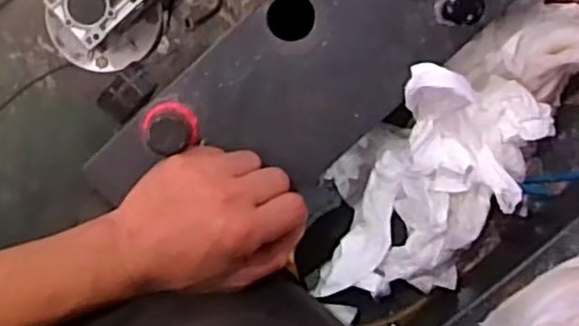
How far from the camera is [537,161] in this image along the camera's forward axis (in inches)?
23.45

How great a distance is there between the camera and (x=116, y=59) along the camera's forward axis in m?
0.832

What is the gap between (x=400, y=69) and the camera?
0.479 meters

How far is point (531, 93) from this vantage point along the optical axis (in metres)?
0.549

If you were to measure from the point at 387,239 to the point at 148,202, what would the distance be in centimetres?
20.6

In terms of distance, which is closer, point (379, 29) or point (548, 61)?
point (379, 29)

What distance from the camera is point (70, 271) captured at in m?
0.417

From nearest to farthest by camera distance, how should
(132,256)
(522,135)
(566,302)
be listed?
(132,256) < (566,302) < (522,135)

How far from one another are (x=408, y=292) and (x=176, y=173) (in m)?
0.254

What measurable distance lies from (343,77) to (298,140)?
0.053 meters

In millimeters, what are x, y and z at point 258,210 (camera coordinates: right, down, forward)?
(-20, 29, 442)

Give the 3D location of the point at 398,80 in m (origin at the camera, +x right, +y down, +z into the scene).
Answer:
(0.072, -0.055, 0.480)

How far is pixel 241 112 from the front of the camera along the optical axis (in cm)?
47.5

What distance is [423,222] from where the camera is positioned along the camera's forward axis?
1.782 ft

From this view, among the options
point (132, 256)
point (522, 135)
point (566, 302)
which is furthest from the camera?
point (522, 135)

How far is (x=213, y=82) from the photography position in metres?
0.469

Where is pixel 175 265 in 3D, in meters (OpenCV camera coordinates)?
(-0.072, 0.064, 0.440)

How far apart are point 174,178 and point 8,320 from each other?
12.6cm

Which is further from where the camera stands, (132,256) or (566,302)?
(566,302)

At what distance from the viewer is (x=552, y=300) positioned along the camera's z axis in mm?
492

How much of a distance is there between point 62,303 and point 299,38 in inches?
8.95

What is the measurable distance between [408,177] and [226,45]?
6.99 inches

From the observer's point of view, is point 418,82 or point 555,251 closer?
point 418,82
